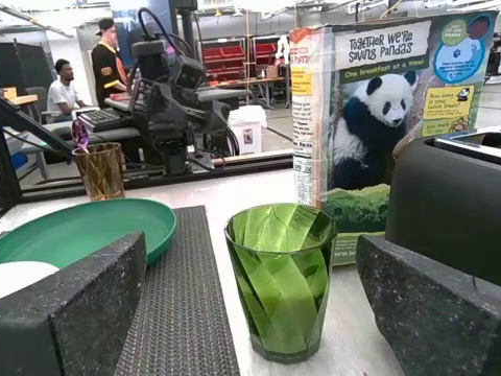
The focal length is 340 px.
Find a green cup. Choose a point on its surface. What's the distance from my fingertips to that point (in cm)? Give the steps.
Where the fingertips would meet: at (253, 247), depth ≈ 10.9 cm
Green cup: at (279, 234), depth ≈ 33.0 cm
Forward = object depth - fingertip depth = 33.0 - 10.9 = 22.1 cm
Right of the fingertips ≈ 4.7 cm
Down from the fingertips ≈ 2.5 cm
Straight-line distance = √(forward² + right² + down²) = √(22.1² + 4.7² + 2.5²) = 22.7 cm
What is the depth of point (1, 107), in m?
0.69
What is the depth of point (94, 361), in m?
0.07
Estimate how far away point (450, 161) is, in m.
0.20
